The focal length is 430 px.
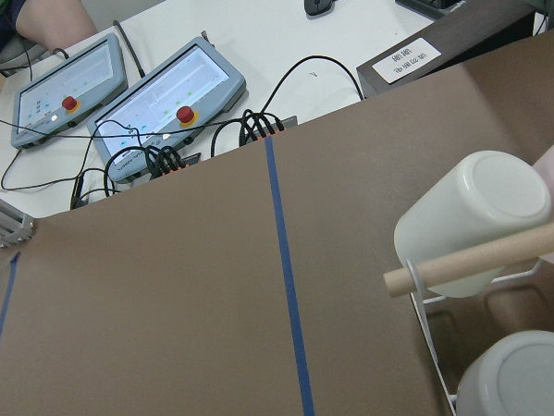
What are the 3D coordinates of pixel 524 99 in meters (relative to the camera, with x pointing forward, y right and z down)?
(0.444, 0.260, -0.114)

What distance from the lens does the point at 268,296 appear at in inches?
17.35

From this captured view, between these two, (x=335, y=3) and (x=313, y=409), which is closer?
(x=313, y=409)

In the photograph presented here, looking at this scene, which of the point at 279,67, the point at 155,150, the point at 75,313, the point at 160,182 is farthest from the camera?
the point at 279,67

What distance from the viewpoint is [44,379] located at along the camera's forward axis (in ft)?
1.618

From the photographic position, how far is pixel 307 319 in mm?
413

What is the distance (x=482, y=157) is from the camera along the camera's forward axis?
254 millimetres

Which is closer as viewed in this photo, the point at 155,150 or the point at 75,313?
the point at 75,313

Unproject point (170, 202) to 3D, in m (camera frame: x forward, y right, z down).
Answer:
(0.561, -0.139, -0.007)

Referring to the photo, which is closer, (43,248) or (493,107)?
(493,107)

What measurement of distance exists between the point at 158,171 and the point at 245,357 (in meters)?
0.351

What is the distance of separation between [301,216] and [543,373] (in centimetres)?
30.8

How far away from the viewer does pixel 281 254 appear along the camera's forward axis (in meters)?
0.460

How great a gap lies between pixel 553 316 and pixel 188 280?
0.353m

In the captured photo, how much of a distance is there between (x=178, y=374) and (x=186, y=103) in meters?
0.504

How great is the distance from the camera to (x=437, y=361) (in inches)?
13.64

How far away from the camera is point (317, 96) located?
2.323 feet

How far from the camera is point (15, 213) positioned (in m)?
0.602

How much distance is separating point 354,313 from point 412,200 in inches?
5.14

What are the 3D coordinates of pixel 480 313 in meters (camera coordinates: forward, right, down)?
(0.350, 0.167, 0.087)

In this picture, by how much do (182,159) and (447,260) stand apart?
57.7cm

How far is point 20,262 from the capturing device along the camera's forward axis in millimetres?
612

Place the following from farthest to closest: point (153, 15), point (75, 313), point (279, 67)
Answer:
point (153, 15) → point (279, 67) → point (75, 313)
